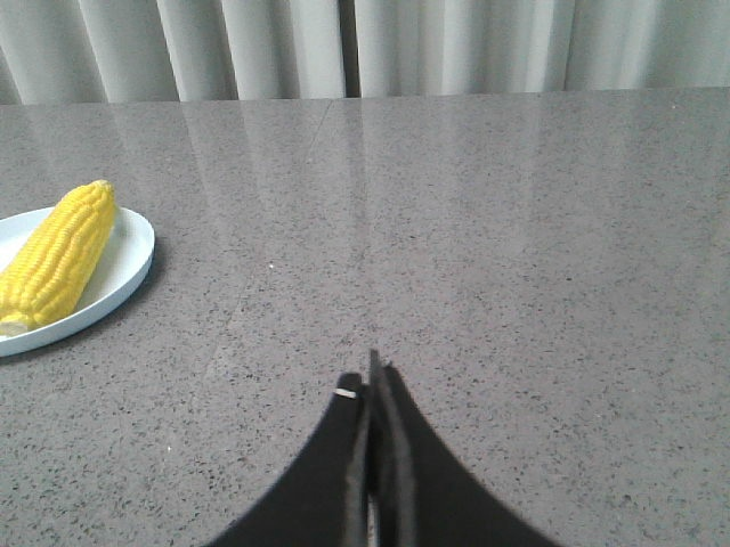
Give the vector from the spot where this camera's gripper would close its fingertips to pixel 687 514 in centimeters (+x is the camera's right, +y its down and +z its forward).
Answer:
(14.4, 8.3, 13.9)

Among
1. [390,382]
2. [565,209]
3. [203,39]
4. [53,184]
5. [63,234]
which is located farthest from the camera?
[203,39]

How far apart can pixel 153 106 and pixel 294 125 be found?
0.753 ft

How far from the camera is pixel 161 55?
30.89 inches

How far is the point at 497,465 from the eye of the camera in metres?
0.282

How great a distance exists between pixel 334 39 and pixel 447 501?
735 millimetres

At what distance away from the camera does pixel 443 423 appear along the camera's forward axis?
1.001ft

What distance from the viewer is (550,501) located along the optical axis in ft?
0.868

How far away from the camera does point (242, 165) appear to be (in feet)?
1.970

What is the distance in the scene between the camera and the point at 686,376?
322mm

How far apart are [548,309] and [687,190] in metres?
0.220

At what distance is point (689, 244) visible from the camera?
0.429m

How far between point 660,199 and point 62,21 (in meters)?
0.765

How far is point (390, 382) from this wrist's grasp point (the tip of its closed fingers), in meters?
0.013

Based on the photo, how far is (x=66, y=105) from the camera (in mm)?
804

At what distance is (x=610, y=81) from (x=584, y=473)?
59.8 centimetres

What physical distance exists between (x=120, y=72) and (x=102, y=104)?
53 mm

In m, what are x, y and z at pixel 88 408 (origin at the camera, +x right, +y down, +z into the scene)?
(-0.159, 0.086, 0.329)

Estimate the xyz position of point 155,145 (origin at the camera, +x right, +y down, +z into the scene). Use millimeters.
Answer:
(-240, -135, 660)

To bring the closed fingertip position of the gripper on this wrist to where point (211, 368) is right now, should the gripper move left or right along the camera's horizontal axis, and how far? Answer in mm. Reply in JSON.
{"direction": "left", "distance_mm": 96}

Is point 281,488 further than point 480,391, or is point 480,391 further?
point 480,391

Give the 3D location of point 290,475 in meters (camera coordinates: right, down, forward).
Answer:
(-0.010, 0.029, 0.077)

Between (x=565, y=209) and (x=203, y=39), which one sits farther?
(x=203, y=39)

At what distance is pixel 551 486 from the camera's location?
27.1cm

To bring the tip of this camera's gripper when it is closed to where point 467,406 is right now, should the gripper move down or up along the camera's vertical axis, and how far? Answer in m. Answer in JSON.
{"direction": "down", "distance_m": 0.049}

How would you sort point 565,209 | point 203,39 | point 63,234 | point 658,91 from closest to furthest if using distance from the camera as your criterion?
point 63,234
point 565,209
point 658,91
point 203,39

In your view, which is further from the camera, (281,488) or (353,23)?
(353,23)
